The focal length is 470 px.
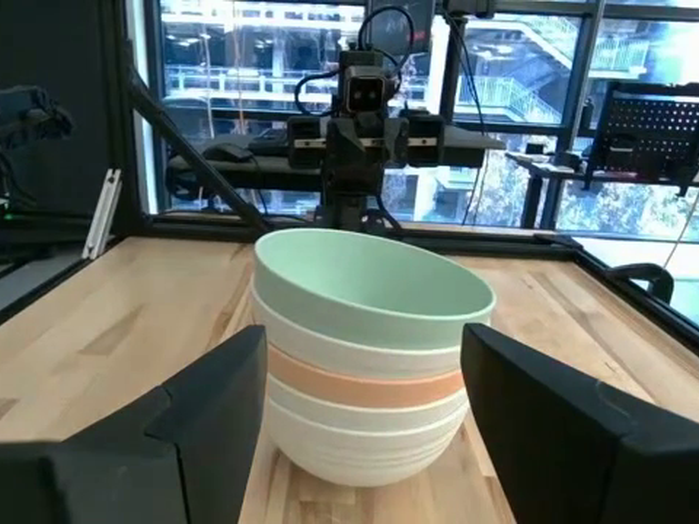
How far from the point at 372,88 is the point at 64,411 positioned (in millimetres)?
457

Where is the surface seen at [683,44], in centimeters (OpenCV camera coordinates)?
(243.3, -159.0, 357.8)

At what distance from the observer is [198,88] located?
3.51 meters

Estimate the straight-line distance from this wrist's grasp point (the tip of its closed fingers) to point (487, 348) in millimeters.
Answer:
28

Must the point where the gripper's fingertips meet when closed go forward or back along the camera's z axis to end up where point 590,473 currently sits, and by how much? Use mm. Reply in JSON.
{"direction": "back", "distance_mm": 45}

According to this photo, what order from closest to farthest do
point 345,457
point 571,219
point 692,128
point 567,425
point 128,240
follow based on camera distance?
point 567,425 < point 345,457 < point 128,240 < point 692,128 < point 571,219

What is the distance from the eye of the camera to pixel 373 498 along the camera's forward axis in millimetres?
303

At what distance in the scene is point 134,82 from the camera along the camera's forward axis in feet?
2.21

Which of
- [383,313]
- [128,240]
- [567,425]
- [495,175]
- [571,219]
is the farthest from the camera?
[571,219]

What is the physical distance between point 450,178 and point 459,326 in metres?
3.17

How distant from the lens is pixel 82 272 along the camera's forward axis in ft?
2.00

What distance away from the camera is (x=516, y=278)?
69.8 cm

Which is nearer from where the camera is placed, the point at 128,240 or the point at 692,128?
the point at 128,240

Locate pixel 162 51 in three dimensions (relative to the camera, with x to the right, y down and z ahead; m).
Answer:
(-1.389, -1.560, 3.420)

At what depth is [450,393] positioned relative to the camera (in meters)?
0.26

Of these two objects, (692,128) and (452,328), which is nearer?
(452,328)

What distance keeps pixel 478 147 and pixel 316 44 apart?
2691mm

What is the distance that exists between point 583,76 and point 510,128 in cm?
61.5

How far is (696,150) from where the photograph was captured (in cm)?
232.7

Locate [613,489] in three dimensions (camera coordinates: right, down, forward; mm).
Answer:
(33, 28, 61)

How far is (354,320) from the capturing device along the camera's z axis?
227 mm

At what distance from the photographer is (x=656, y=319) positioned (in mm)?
591

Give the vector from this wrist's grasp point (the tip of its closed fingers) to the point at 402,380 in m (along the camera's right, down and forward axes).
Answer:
(0.022, 0.041, 0.130)

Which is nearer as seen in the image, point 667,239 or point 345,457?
point 345,457

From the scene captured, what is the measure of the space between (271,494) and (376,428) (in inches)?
3.99

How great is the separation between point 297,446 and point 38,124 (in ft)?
2.83

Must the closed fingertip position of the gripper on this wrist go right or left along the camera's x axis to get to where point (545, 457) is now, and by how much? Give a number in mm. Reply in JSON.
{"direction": "right", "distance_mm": 26}
